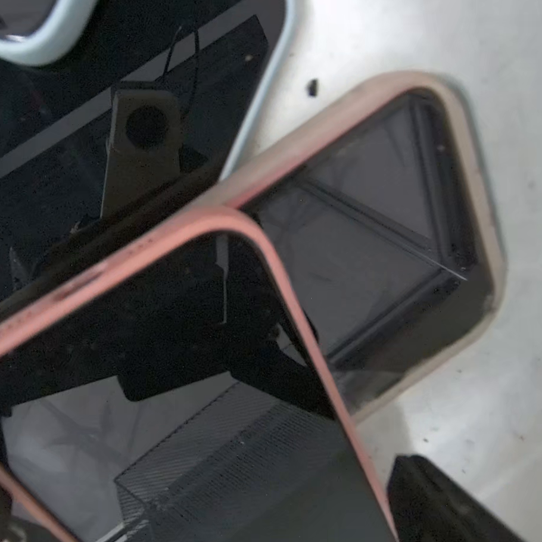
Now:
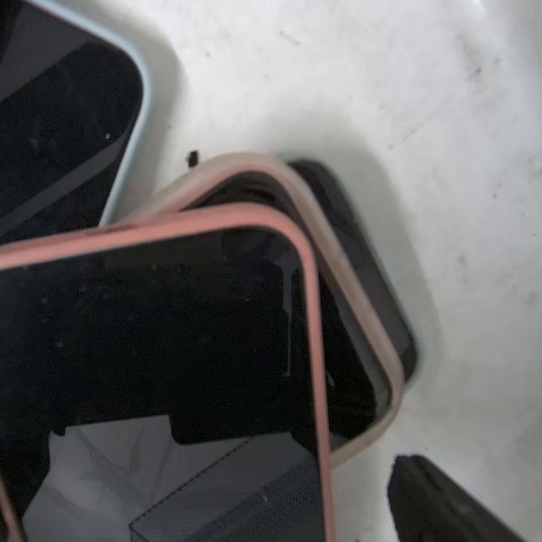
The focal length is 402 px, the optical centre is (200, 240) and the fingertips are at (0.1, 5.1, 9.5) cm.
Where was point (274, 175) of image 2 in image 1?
[436, 91]
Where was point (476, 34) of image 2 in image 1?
out of view
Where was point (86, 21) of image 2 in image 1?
out of view
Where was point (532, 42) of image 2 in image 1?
out of view
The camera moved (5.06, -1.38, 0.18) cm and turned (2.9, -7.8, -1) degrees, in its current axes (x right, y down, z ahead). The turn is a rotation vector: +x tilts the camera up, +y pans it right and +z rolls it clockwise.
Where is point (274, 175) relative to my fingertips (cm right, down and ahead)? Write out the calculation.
Same point in image 1: (436, 91)
Lens distortion: small
With the camera's turn undone = (436, 91) rotated by (-2.9, 7.8, 1) degrees = (514, 106)
Parallax in x = 514 - 274 = 240 px
Pixels from centre = 514 - 200 = 314 px
Depth = (focal length * move right - pixels from centre * move ahead) / parallax = (402 * 5.06 - 314 * 0.18) / 240 = (2034.12 - 56.52) / 240 = 1977.6 / 240 = 8.2 cm
Right of the camera = (x - centre x) * depth / focal length = (274 - 200) * 8.2 / 402 = 1.5 cm
Down from the camera = (y - centre y) * depth / focal length = (175 - 240) * 8.2 / 402 = -1.3 cm
Offset = (right, down, depth) - fingertips = (1.5, -1.3, 8.2) - (0.1, 5.1, 9.5) = (1.4, -6.4, -1.3) cm
Would closing now pinch that exact spot? no
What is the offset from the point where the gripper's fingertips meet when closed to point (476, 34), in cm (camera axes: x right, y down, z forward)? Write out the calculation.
Same point in image 1: out of view, so can't triangulate
Depth by eye ~ 10.0 cm
Right of the camera ~ 6.9 cm
Down from the camera ~ -4.8 cm
Offset = (right, down, depth) - fingertips = (6.9, -4.8, 10.0) - (0.1, 5.1, 9.5) = (6.8, -9.9, 0.5) cm
Would closing now pinch that exact spot? no
